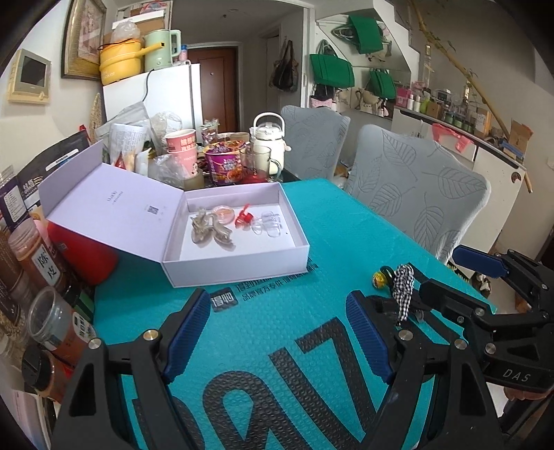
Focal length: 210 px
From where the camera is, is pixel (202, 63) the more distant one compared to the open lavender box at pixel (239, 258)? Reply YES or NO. YES
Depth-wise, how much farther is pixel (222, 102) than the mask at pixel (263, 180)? I don't see any mask in this image.
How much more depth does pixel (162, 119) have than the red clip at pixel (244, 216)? Pixel (162, 119) is 18.2 centimeters farther back.
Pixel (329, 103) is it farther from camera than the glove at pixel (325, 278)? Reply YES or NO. I don't see a glove.
